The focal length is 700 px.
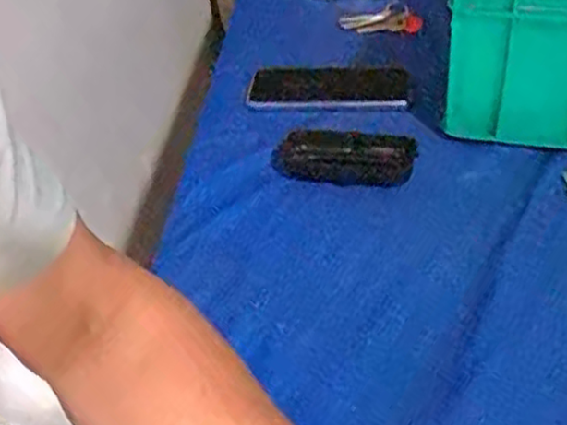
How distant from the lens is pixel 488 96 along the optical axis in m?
0.602

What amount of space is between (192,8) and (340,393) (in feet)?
4.227

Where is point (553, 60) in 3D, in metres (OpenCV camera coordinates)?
(0.229, -0.129, 0.582)

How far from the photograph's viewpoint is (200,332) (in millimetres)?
383

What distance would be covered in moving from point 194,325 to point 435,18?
826 mm

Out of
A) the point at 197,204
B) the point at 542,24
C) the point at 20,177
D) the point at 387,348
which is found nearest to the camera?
the point at 20,177

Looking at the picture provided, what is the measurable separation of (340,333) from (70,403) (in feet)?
1.061

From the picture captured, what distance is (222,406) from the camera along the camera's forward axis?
347 mm

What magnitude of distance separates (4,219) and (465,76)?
42.6 centimetres

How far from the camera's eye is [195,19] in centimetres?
171.6

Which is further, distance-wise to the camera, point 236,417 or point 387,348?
point 387,348

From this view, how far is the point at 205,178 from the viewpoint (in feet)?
2.324

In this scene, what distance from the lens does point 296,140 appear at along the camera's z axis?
2.142 ft

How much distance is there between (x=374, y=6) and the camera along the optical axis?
0.909m

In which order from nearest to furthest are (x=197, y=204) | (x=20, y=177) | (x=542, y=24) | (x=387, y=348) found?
(x=20, y=177) → (x=542, y=24) → (x=387, y=348) → (x=197, y=204)

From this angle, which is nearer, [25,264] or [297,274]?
[25,264]

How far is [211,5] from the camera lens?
172.3 centimetres

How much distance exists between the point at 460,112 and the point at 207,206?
26.4cm

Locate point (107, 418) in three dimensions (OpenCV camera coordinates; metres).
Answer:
(-0.089, 0.104, 0.360)

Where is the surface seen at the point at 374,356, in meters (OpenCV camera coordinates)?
(0.084, 0.132, 0.641)

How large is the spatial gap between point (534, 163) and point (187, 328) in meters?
0.369

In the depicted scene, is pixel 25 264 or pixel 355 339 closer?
pixel 25 264

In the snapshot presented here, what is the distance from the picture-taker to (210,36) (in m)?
1.724
